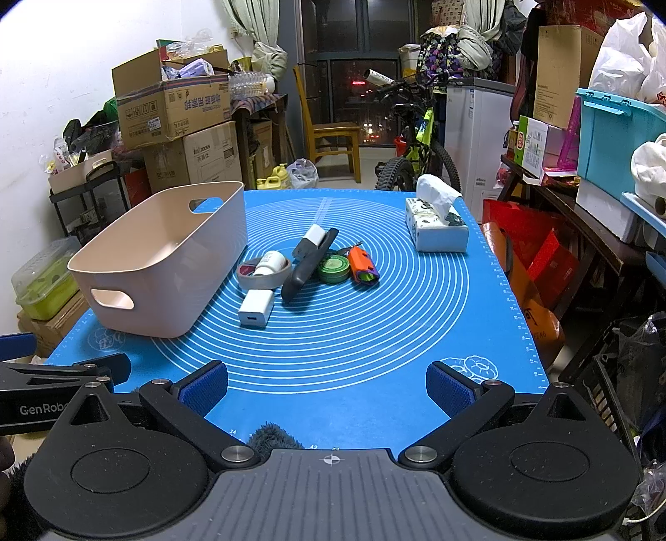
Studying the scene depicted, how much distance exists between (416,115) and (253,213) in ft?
2.408

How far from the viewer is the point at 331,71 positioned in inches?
102.98

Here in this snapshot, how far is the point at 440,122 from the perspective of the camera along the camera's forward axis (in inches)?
68.81

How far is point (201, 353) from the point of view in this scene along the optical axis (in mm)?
350

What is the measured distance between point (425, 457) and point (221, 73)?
155.2 centimetres

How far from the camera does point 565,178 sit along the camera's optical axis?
0.757m

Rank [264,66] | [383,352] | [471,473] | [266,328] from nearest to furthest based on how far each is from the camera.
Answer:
1. [471,473]
2. [383,352]
3. [266,328]
4. [264,66]

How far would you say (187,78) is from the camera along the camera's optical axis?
2.841ft

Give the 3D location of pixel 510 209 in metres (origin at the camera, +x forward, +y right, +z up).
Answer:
(1.035, 0.698, 0.324)

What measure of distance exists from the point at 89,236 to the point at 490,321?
145.3 centimetres

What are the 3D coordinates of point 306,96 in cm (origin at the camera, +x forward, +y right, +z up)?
(223.7, -20.0, 164.6)

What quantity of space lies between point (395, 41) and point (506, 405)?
3.459m

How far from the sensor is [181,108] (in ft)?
2.944

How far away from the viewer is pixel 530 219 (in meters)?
0.992

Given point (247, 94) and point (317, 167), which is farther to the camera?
point (317, 167)

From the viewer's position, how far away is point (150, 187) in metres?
1.126

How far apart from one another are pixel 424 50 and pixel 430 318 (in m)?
2.218

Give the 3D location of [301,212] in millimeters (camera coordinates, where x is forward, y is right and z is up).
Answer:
(671, -64, 179)

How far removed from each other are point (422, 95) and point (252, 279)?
1.397m

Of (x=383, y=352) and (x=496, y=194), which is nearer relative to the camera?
(x=383, y=352)

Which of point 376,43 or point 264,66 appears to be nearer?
point 264,66

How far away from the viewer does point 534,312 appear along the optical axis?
2.401 ft

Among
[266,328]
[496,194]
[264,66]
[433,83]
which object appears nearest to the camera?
[266,328]
